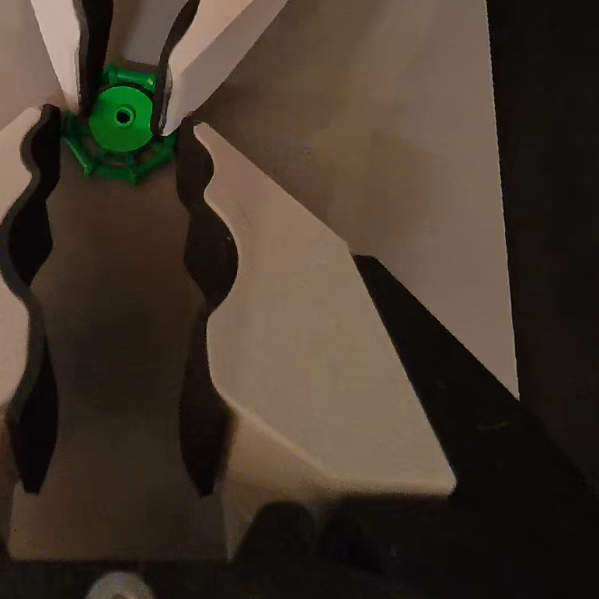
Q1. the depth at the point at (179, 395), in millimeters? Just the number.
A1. 145

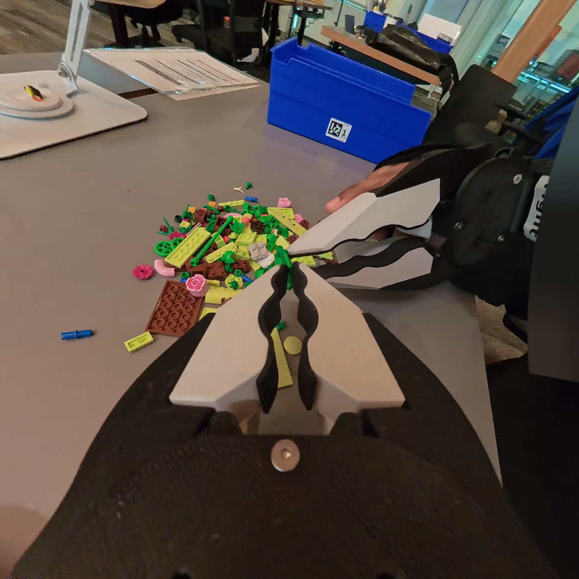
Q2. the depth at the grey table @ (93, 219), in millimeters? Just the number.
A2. 228

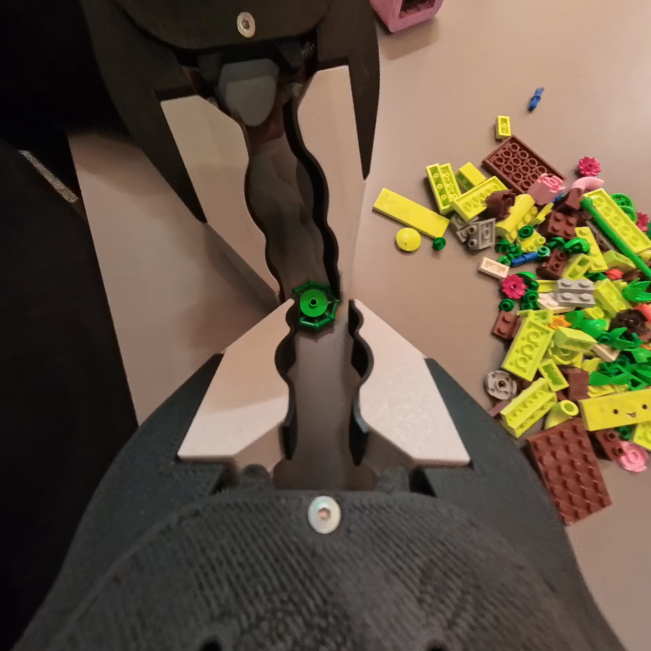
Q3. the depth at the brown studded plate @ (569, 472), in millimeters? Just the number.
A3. 143

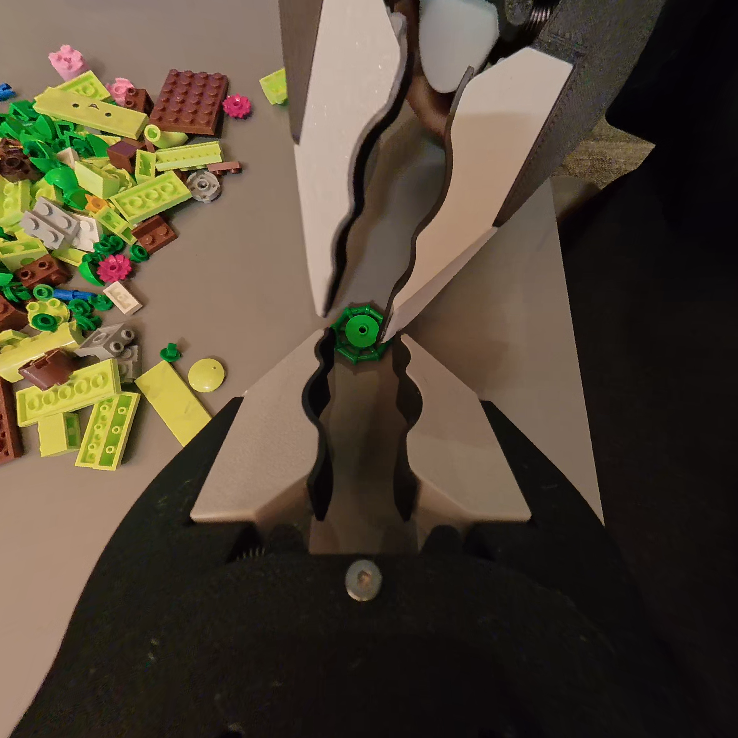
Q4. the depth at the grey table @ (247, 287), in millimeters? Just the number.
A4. 156

